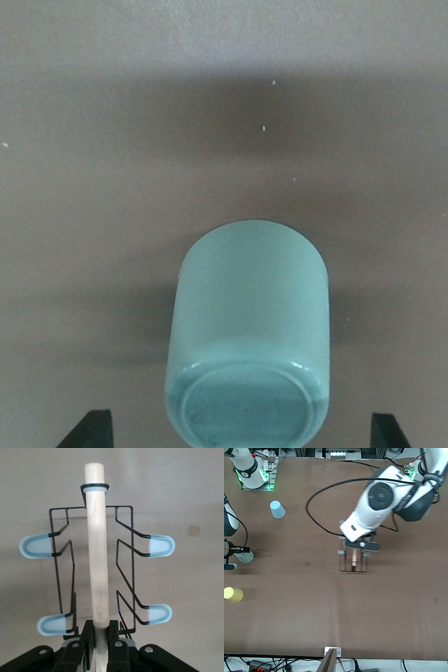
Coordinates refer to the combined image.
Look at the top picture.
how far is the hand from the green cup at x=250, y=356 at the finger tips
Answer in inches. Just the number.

1.7

